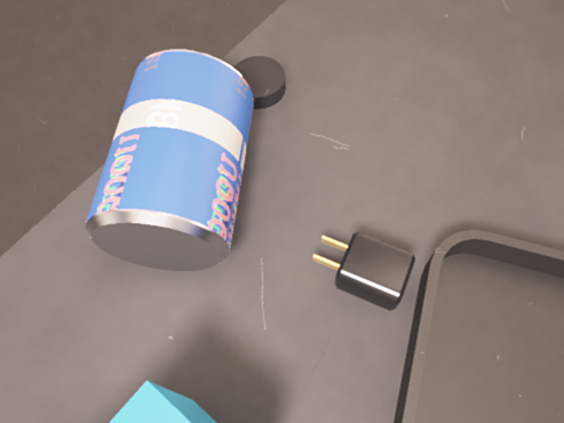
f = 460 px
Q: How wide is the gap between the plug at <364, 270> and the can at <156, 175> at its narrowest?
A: roughly 4.7 centimetres
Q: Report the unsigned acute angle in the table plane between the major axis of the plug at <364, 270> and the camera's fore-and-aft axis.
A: roughly 61°
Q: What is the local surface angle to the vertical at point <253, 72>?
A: roughly 90°
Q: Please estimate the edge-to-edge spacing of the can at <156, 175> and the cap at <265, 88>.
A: roughly 1.7 centimetres
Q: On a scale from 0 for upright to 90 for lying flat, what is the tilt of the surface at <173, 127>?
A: roughly 81°
